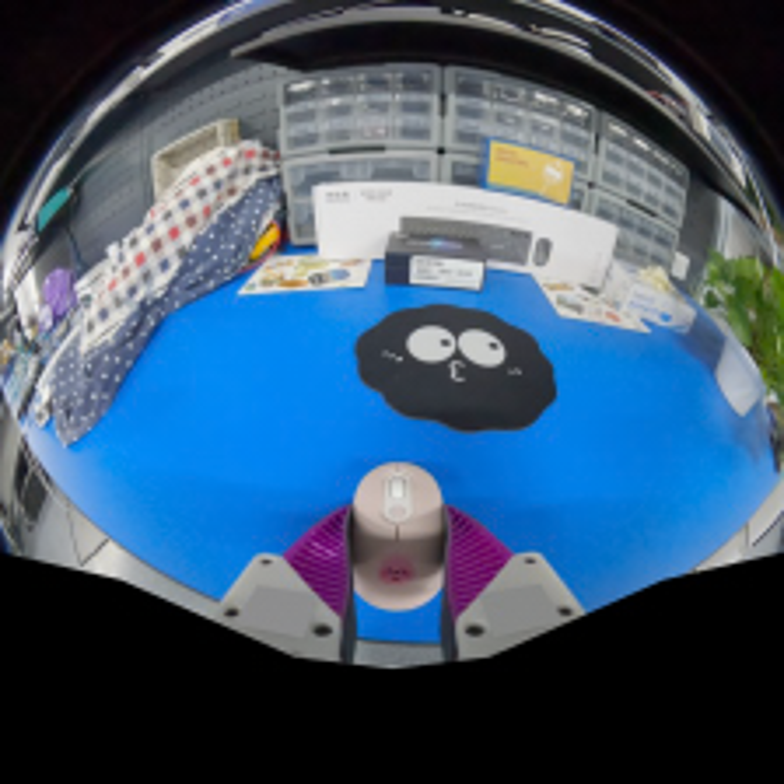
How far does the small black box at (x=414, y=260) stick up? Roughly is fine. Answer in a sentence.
It stands 6 cm high.
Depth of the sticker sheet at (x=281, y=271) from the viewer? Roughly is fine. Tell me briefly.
Roughly 48 cm from the viewpoint.
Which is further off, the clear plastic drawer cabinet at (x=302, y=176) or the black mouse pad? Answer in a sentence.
The more distant is the clear plastic drawer cabinet.
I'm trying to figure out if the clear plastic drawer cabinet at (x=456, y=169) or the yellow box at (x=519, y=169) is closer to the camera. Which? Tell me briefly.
The yellow box.
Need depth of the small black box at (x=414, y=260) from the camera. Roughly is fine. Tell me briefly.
Somewhere near 40 cm.
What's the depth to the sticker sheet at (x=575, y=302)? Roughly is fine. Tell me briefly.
42 cm.
